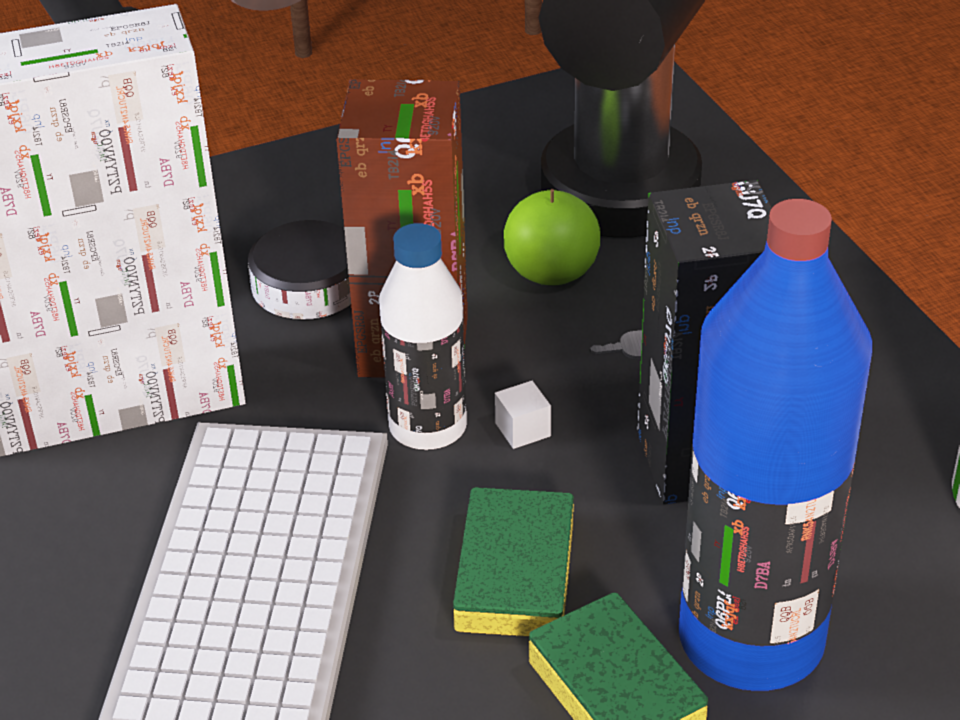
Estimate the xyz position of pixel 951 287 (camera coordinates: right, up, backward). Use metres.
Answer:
(0.638, 0.098, -2.416)

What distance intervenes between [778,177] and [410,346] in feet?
1.41

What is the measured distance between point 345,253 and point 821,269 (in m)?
0.51

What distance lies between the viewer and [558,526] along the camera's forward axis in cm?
111.6

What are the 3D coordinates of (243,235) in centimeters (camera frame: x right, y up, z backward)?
(-18.5, 9.7, -139.6)

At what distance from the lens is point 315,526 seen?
3.715 ft

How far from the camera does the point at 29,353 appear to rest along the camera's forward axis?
1165 mm

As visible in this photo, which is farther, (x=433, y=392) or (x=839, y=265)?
(x=839, y=265)

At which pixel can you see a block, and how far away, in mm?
(523, 414), 1191 mm

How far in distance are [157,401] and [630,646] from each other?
38.4 cm

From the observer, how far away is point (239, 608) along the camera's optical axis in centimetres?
108.6

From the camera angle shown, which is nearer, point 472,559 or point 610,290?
point 472,559

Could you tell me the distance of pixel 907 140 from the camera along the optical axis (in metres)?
2.68

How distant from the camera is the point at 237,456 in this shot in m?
1.18

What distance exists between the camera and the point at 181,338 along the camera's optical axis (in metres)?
1.19

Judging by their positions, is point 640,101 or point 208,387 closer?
point 208,387

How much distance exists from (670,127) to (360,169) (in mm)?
373

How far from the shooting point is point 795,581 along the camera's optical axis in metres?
0.99
